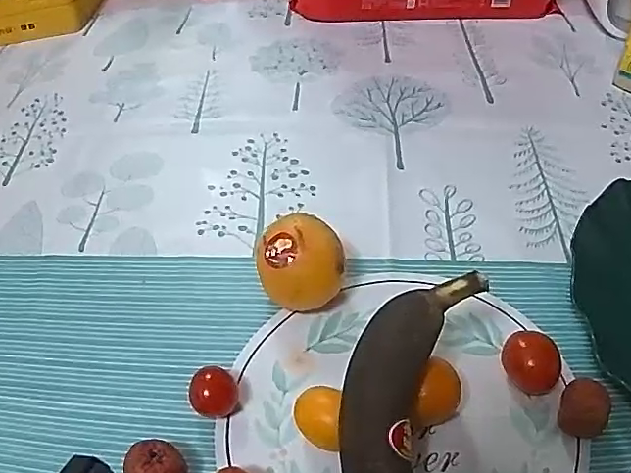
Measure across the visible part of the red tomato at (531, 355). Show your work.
Actual span ≈ 3.5 cm
Opposite edges: (531, 331), (531, 395)
Apparent span = 395 − 331 = 64 px
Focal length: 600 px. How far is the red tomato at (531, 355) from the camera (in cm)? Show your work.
Depth = focal length × actual span / apparent span = 600 × 3.5 / 64 = 32.8 cm
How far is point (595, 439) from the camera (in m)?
0.314
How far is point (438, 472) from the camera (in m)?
0.303
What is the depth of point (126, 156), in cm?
45.1
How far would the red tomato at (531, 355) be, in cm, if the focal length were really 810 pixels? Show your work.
Depth = focal length × actual span / apparent span = 810 × 3.5 / 64 = 44.3 cm
